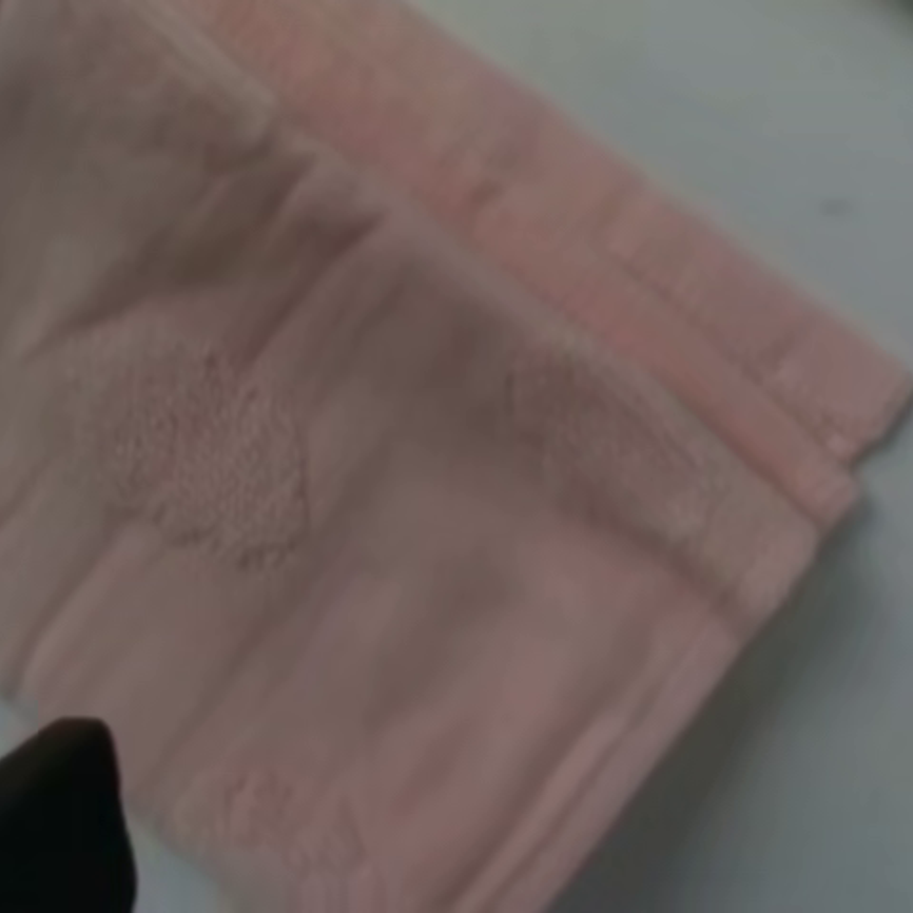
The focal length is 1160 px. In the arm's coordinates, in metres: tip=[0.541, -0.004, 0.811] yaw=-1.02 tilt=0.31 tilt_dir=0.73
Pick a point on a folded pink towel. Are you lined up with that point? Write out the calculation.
Folded pink towel: pixel (392, 554)
Where the gripper would land: (553, 617)
Gap right in the image ~ -0.025 m
Gap up in the image ~ 0.008 m
Image right, in the arm's axes = (cos(yaw), sin(yaw)) = (cos(-1.02), sin(-1.02)) = (0.523, -0.852)
Image up, in the arm's axes = (-sin(yaw), cos(yaw)) = (0.852, 0.523)
Move = gap right * image right + gap up * image up = -0.025 * (0.523, -0.852) + 0.008 * (0.852, 0.523) = (-0.006, 0.025) m
Goal = tip + move = (0.541, -0.004) + (-0.006, 0.025) = (0.535, 0.021) m
Length of the move = sqrt((-0.006)**2 + 0.025**2) = 0.026 m
Lined up (within 0.02 m)? 0.026 >= 0.02, so no
